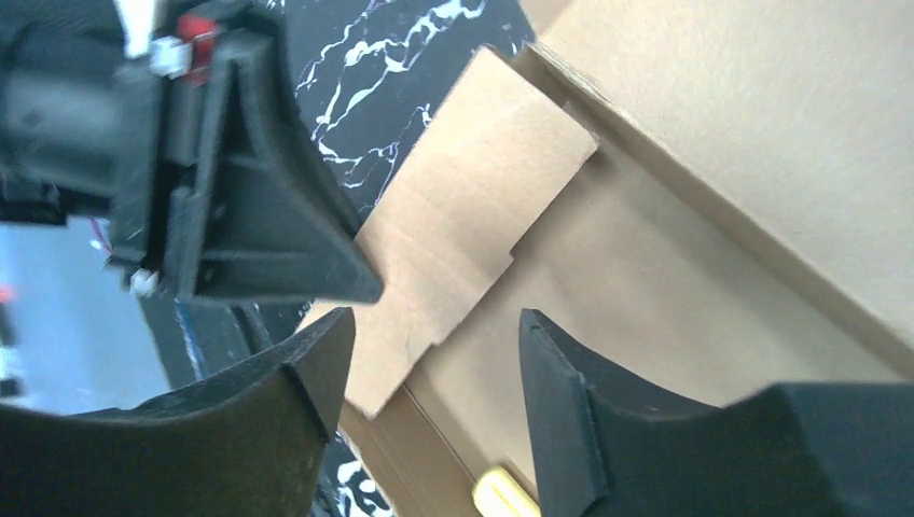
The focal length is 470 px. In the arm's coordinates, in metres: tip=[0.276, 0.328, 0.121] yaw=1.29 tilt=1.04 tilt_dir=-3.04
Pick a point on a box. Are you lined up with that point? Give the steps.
Box: at (658, 264)
Spot straight below the gripper: (543, 306)
Gap right in the image ≈ 0.054 m
Gap up in the image ≈ 0.019 m
Image right, in the arm's axes = (cos(yaw), sin(yaw)) = (cos(1.29), sin(1.29)) = (0.277, 0.961)
Image up, in the arm's axes = (-sin(yaw), cos(yaw)) = (-0.961, 0.277)
Move = gap right × image right + gap up × image up = 0.054 × (0.277, 0.961) + 0.019 × (-0.961, 0.277) = (-0.003, 0.057) m
New position = tip + move = (0.276, 0.328) + (-0.003, 0.057) = (0.273, 0.385) m
Distance to move = √((-0.003)² + 0.057²) = 0.057 m
Lined up (within 0.02 m)? 0.057 ≥ 0.02, so no
